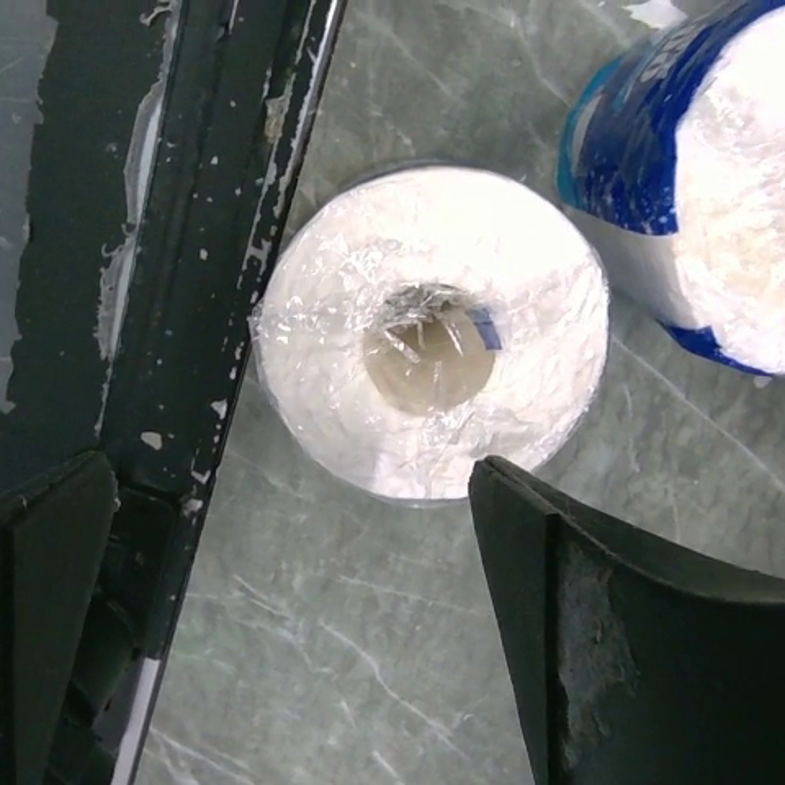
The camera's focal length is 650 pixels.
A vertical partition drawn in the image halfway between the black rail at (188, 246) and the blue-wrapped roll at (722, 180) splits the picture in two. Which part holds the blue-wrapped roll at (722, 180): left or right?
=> right
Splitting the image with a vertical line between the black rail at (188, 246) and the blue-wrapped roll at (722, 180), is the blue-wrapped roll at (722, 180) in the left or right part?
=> right
